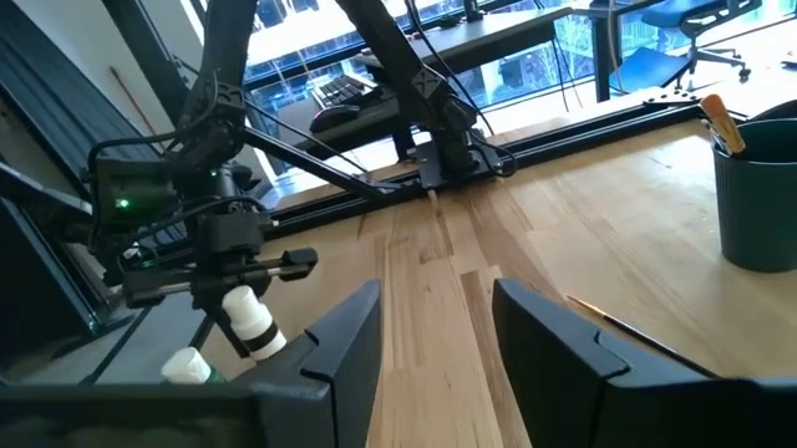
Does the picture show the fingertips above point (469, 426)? yes
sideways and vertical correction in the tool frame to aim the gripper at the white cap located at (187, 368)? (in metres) 0.170 to the left / 0.146 down
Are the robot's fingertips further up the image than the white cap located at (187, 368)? yes
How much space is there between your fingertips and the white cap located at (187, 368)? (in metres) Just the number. 0.264
